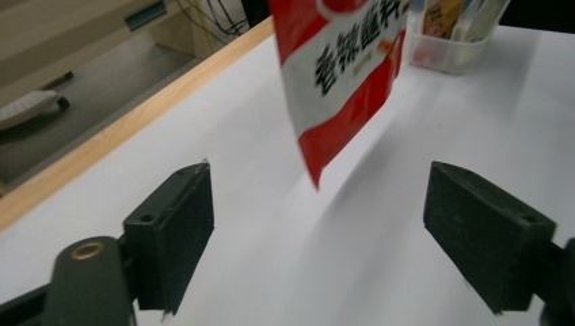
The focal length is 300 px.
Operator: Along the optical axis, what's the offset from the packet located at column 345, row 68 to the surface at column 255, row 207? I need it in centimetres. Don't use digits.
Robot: eleven centimetres
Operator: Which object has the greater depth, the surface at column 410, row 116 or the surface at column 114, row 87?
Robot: the surface at column 114, row 87
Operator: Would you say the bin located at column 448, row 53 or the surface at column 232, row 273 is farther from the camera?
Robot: the bin located at column 448, row 53
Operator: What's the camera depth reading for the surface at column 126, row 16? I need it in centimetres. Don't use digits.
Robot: one hundred twenty-seven centimetres
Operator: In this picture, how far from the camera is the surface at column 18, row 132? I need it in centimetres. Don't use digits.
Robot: one hundred forty-eight centimetres
